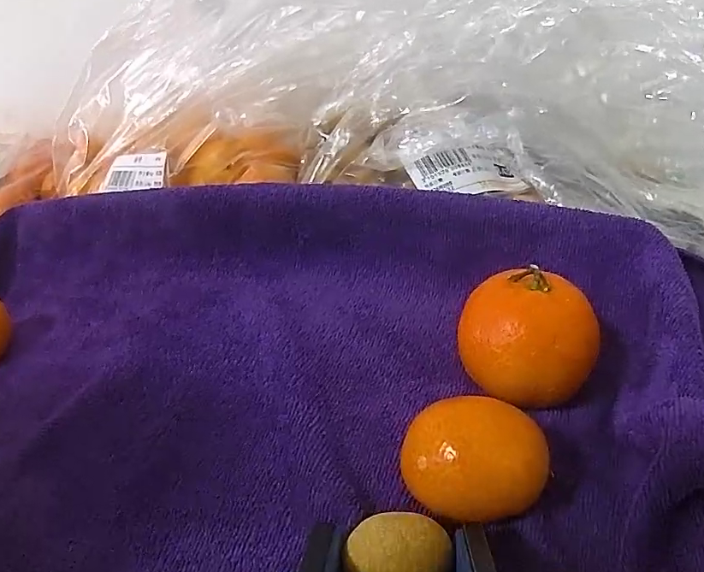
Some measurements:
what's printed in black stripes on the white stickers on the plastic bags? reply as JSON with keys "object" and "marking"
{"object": "white sticker", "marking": "barcode"}
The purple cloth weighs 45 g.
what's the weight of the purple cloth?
45 g
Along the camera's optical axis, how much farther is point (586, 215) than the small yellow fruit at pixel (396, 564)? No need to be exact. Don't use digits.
eight centimetres
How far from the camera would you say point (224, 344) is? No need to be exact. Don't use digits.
nineteen centimetres
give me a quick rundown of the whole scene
A purple cloth is spread out with round orange citrus fruits on it, one of them cut off at the left edge. At the bottom, a dull yellow-brown rounded item sits between the dark gripper jaws. Behind the cloth are clear plastic bags with white labels, at least one holding orange-coloured produce, against a pale background.
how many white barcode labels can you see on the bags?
two
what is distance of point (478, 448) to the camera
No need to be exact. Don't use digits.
eleven centimetres
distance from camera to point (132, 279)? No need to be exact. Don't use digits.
twenty-three centimetres
